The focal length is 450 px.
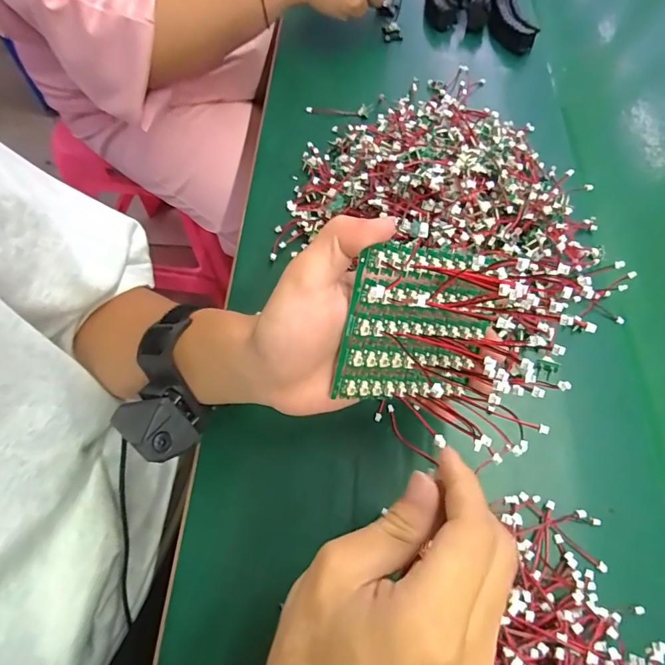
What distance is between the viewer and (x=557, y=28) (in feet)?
2.490

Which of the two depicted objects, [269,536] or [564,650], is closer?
[564,650]

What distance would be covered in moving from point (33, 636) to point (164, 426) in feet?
0.646

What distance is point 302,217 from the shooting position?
0.380 metres

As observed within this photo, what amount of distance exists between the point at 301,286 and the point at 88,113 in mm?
652

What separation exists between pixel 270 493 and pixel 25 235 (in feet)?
0.713

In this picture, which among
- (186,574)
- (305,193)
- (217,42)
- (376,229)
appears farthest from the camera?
(217,42)

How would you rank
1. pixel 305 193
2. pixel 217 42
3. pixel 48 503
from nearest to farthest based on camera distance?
pixel 48 503 < pixel 305 193 < pixel 217 42

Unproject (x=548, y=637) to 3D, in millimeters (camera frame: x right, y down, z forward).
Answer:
(108, 153, 224)

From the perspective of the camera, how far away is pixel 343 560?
0.178 meters

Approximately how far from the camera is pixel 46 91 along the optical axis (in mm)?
684

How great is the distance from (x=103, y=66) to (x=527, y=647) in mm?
606

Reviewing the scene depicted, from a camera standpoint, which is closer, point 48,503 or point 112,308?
point 48,503

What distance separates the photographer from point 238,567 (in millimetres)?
274

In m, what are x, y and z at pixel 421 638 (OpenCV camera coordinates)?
(0.028, 0.096, 0.141)

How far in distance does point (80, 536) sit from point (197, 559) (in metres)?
0.126

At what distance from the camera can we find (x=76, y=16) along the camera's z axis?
0.442 m

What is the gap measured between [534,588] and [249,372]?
19.5cm

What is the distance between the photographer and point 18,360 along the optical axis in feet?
0.820

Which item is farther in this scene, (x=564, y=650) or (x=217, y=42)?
(x=217, y=42)

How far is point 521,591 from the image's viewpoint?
0.245 meters

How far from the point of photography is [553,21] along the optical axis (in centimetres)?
75.8

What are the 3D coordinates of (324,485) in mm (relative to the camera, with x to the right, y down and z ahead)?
(-5, 103, 302)
